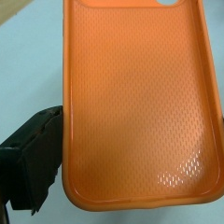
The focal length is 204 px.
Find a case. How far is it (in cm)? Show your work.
Pixel: (141, 93)
Opposite edges: (63, 106), (219, 106)
Size in the image = 219 - 63 = 156 px
Actual size: about 6.9 cm
Distance from the camera = focal length * actual size / size in the image = 204 * 6.9 / 156 = 9.0 cm
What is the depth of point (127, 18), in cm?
10.7
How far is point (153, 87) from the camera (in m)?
0.10
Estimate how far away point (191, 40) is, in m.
0.10
